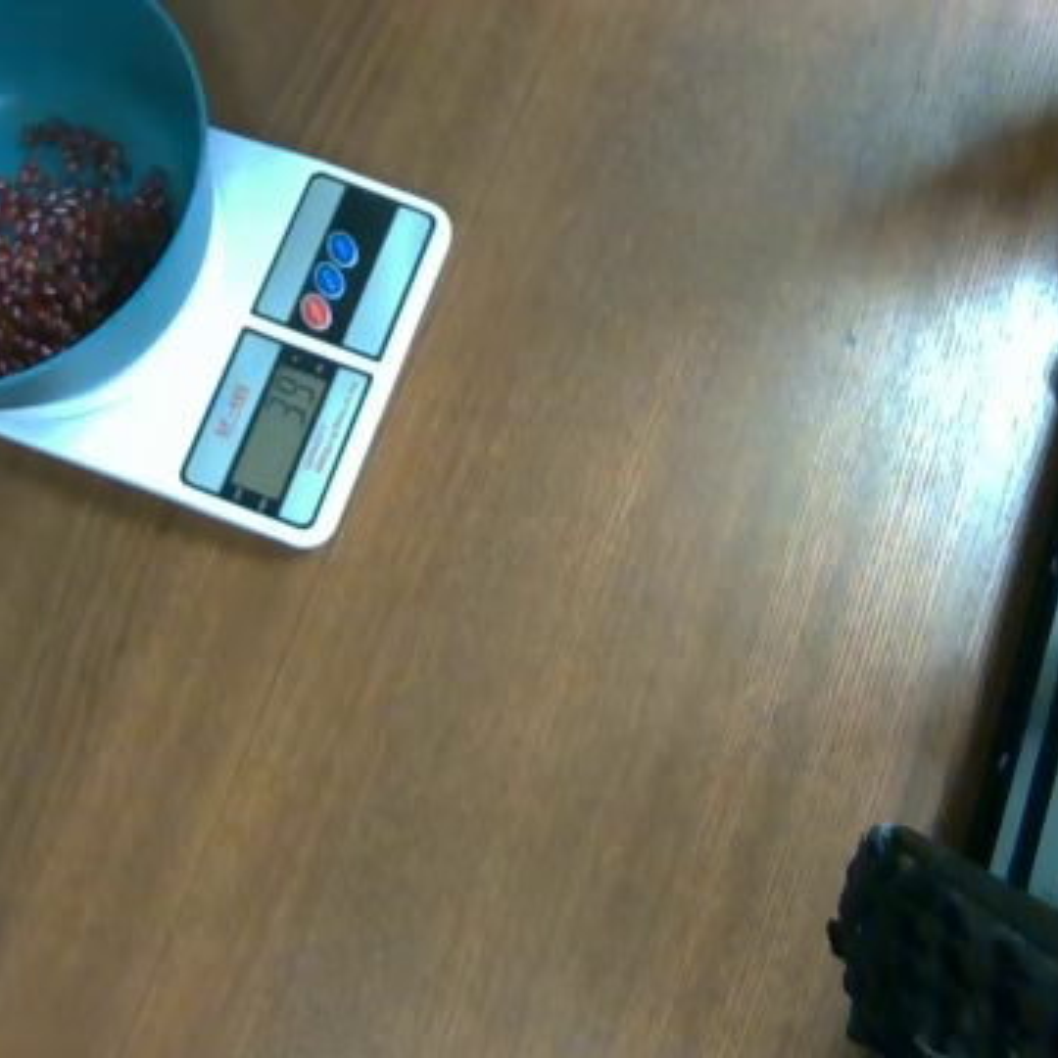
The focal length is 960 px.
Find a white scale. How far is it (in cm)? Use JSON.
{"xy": [233, 424], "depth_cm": 37.4}
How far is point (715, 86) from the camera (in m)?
0.415
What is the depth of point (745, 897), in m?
0.345
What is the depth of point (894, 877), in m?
0.091
